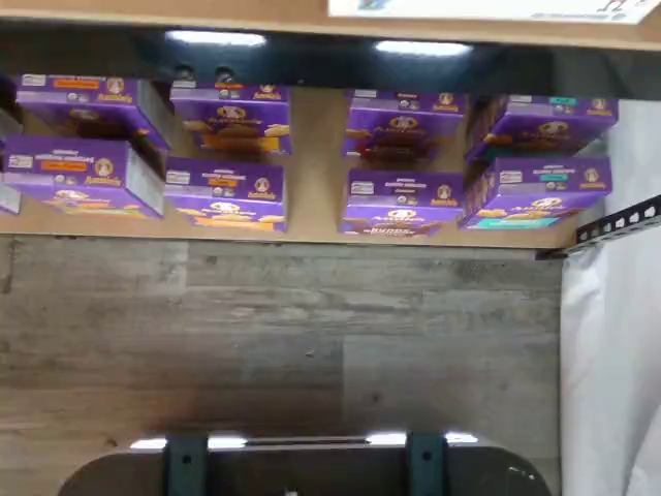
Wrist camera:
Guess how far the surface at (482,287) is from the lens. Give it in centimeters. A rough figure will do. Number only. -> 100
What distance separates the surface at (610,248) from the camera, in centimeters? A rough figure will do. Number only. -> 93
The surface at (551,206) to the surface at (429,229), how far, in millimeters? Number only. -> 163
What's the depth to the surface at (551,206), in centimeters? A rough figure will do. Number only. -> 80
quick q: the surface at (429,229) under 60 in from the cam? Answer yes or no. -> yes
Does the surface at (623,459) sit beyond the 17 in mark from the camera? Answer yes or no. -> yes
